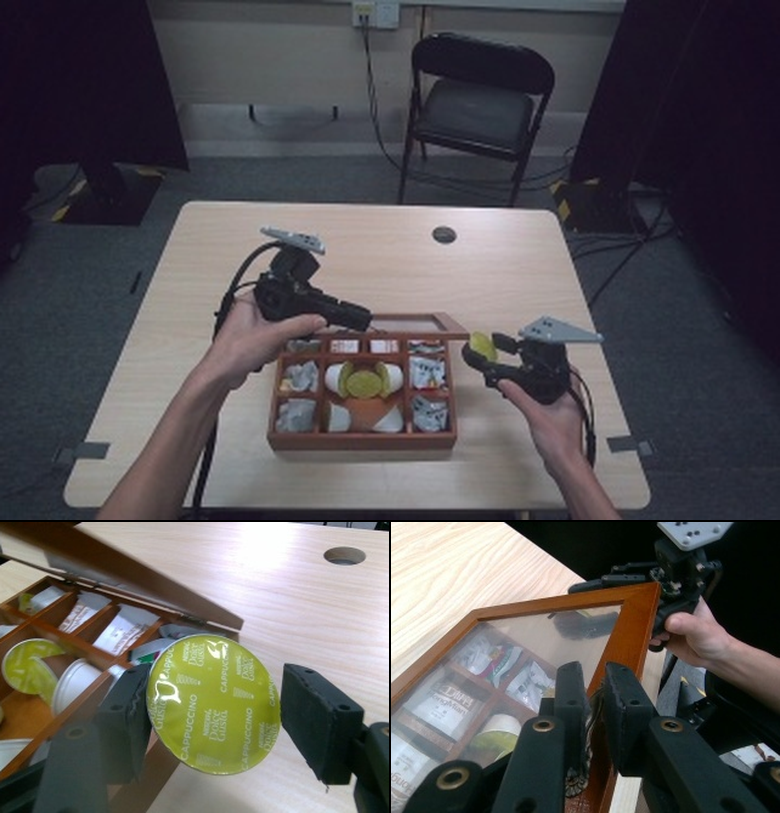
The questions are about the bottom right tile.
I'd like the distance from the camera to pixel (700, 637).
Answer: It's 12.0in away.
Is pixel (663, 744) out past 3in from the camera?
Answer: no
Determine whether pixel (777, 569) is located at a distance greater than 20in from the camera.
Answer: yes
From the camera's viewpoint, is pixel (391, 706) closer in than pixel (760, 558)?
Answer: yes
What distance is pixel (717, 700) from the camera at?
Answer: Roughly 16.5in.
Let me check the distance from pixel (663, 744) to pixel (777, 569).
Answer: Around 36.4in, point to point.
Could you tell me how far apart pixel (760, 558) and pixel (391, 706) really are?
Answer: Best guess: 36.0in.
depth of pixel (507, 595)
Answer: It's roughly 15.5in from the lens.
